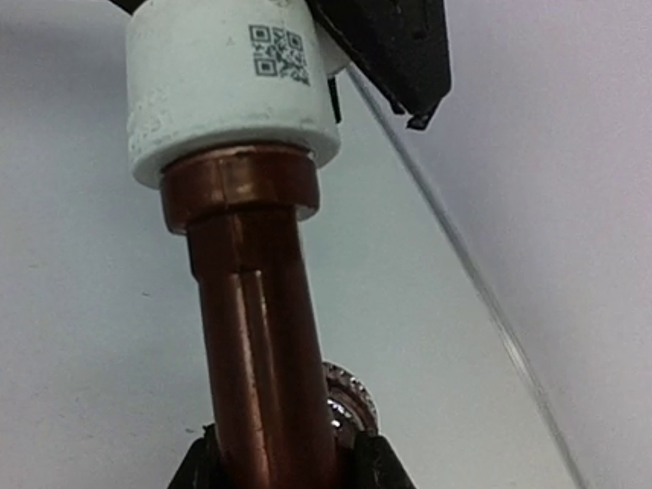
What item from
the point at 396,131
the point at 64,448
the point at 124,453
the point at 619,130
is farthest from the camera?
the point at 396,131

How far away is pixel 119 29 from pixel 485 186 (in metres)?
0.460

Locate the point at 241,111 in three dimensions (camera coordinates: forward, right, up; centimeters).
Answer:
(7.7, -1.3, 2.0)

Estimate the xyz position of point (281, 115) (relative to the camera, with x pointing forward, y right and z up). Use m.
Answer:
(0.079, -0.007, 0.020)

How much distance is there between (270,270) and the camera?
3.23 inches

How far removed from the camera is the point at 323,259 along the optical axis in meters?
0.486

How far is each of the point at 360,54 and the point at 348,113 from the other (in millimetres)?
555

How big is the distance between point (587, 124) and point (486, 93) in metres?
0.133

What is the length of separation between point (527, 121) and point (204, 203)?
22.26 inches

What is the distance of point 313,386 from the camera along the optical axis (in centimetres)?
8.4

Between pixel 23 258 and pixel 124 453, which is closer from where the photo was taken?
pixel 124 453

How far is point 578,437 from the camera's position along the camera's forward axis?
570mm

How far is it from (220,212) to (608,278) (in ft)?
1.826

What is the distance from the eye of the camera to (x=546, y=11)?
524 millimetres

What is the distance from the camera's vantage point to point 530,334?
604mm

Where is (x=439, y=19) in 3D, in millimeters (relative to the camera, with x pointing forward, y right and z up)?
(104, 25, 48)

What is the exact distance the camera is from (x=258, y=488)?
0.078m

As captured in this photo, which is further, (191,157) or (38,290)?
(38,290)

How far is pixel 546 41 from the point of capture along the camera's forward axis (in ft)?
1.748

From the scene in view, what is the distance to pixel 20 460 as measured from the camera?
261 millimetres

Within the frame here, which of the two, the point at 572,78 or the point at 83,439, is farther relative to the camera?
the point at 572,78

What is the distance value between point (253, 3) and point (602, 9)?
0.548m

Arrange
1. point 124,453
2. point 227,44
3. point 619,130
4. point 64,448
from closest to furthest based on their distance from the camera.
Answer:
1. point 227,44
2. point 64,448
3. point 124,453
4. point 619,130
